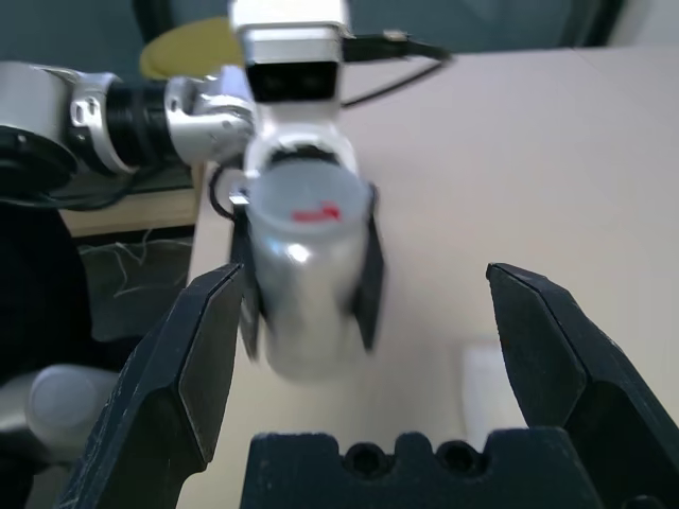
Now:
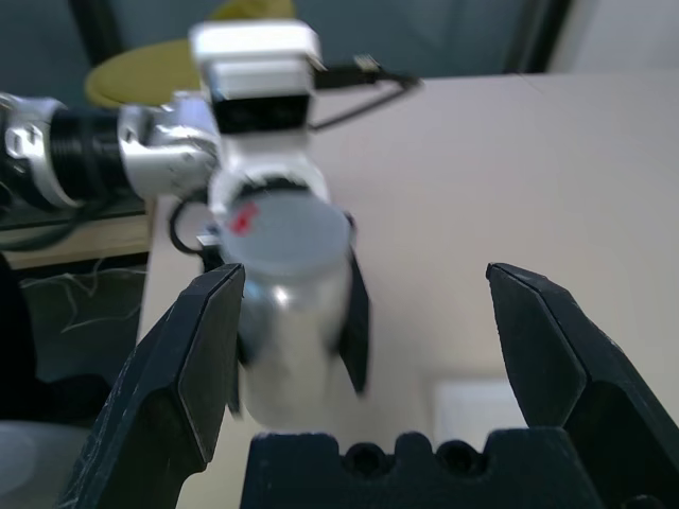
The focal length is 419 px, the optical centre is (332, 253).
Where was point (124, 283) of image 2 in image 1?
[171, 254]
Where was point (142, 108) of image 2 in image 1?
[187, 79]
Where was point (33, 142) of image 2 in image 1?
[92, 112]
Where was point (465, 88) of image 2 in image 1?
[513, 63]
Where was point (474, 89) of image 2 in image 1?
[523, 64]
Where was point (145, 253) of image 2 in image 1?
[192, 226]
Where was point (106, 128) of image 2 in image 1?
[154, 98]
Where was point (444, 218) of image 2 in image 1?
[480, 194]
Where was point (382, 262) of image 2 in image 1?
[416, 234]
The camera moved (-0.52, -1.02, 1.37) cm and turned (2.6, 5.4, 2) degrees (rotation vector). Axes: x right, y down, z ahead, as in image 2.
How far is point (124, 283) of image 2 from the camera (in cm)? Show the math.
In image 1: (171, 254)
Lens distortion: small
Without the rotation = (171, 254) rotated by (-2.6, -5.4, -2) degrees = (124, 280)
Disparity in y = 280 - 283 = -3 px, too small to triangulate
Depth ≈ 117.8 cm
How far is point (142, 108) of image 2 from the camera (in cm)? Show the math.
In image 1: (187, 79)
Lens distortion: small
Without the rotation = (187, 79) rotated by (-2.6, -5.4, -2) degrees = (138, 101)
Disparity in y = 101 - 108 = -7 px, too small to triangulate
Depth ≈ 25.8 cm
